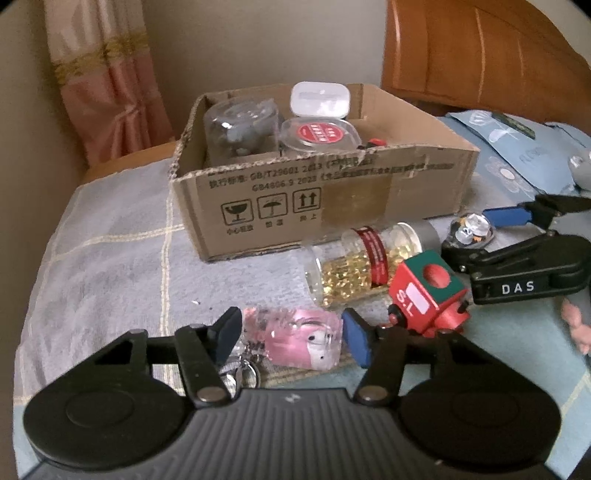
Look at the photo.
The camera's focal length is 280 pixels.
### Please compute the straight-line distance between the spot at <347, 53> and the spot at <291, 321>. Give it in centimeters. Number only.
95.4

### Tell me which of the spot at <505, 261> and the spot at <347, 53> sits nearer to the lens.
spot at <505, 261>

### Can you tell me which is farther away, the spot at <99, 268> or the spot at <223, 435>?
spot at <99, 268>

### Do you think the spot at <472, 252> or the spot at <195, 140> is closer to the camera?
spot at <472, 252>

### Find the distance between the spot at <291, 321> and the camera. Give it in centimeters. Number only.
14.1

